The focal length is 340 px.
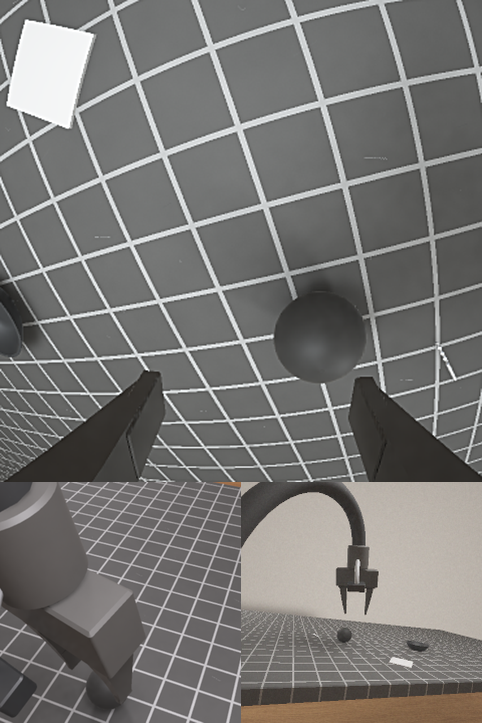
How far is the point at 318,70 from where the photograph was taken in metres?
0.16

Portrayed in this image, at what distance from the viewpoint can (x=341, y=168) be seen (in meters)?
0.18

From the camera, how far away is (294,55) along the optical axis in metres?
0.16

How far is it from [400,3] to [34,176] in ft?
0.85

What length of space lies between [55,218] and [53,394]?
236 mm

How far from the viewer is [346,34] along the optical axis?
0.15 meters

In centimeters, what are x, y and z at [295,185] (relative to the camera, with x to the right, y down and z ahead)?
(3.1, -3.2, 19.1)

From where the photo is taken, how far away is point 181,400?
0.29 meters

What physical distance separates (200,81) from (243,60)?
0.03m

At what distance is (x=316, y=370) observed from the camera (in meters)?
0.17

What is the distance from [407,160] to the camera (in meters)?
0.17

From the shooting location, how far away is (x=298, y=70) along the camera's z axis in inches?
6.45

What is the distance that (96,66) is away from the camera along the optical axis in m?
0.18

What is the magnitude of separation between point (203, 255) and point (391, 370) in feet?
0.56

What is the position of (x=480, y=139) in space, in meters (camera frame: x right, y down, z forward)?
(0.138, -0.059, 0.160)

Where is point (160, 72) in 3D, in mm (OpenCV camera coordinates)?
(-46, -95, 174)
